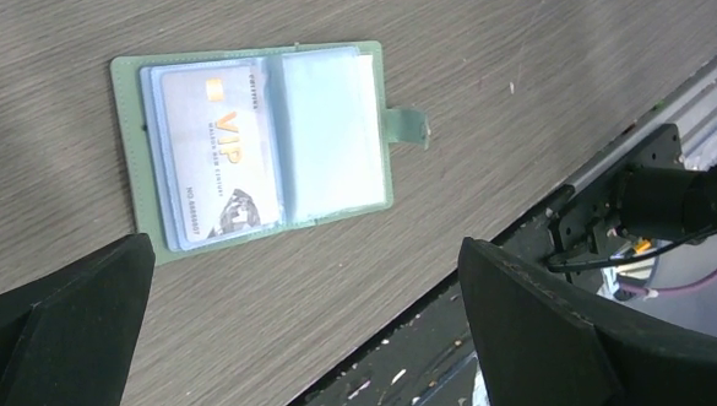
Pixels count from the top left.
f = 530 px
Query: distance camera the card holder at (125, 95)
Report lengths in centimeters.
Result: Maybe 24.5 centimetres.
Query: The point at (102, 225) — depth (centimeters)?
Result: Its depth is about 24.9 centimetres.
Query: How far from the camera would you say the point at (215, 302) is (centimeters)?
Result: The point at (215, 302) sits about 28.9 centimetres away.
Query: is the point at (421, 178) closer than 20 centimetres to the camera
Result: no
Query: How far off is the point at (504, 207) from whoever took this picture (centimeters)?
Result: I'd estimate 41.9 centimetres.
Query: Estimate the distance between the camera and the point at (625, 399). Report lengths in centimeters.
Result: Roughly 7.6 centimetres from the viewpoint.
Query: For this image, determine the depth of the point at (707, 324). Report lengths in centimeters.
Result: The depth is 64.0 centimetres.
